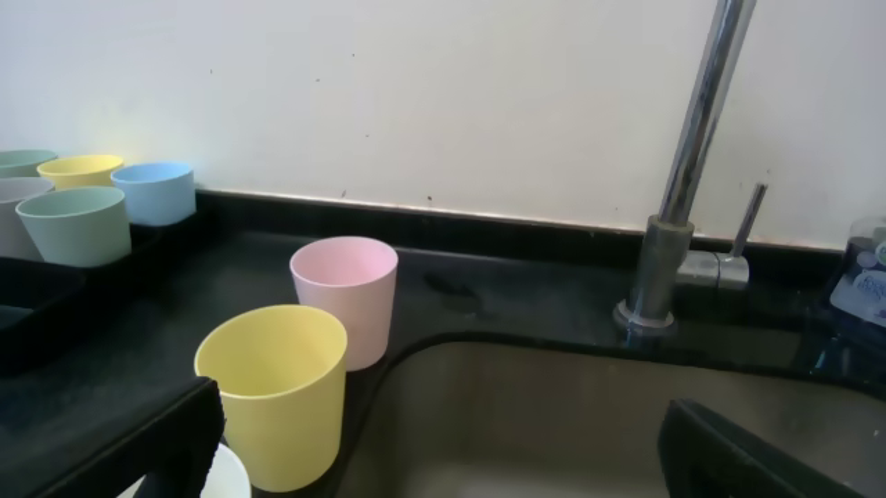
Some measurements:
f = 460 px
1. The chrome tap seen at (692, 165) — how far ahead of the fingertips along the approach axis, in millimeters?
The chrome tap seen at (692, 165): 277 mm.
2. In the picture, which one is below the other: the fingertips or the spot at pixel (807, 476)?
In the picture, the spot at pixel (807, 476) is below the fingertips.
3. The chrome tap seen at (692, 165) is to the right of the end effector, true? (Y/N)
Y
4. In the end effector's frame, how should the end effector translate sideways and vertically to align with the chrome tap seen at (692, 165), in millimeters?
Move the gripper 191 mm right and 30 mm down.
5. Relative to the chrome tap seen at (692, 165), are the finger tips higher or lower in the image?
In the image, the finger tips appear lower than the chrome tap seen at (692, 165).
